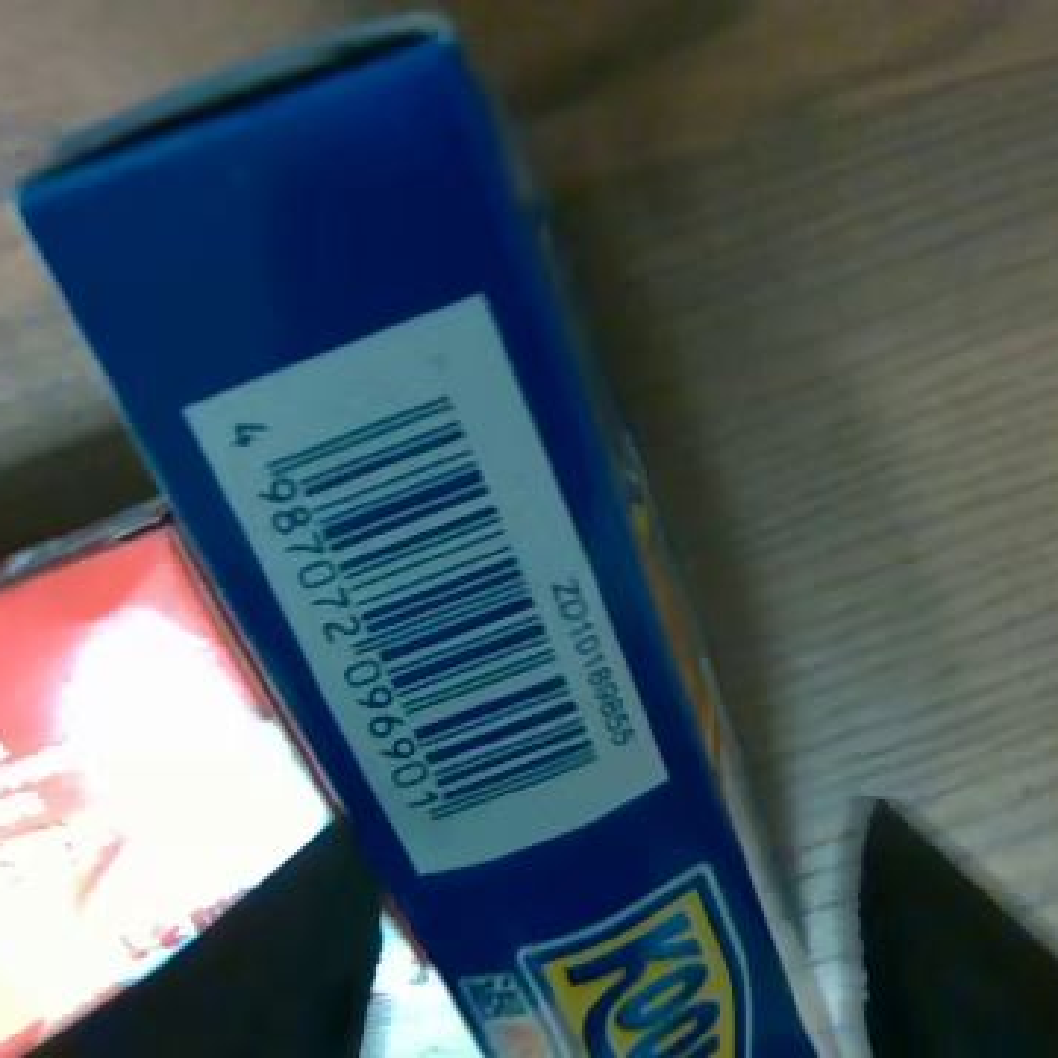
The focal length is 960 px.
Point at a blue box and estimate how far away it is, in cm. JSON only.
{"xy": [283, 224], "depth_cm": 5.2}
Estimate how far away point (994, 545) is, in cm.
17.4
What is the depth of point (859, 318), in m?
0.16
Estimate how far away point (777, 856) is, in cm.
19.0
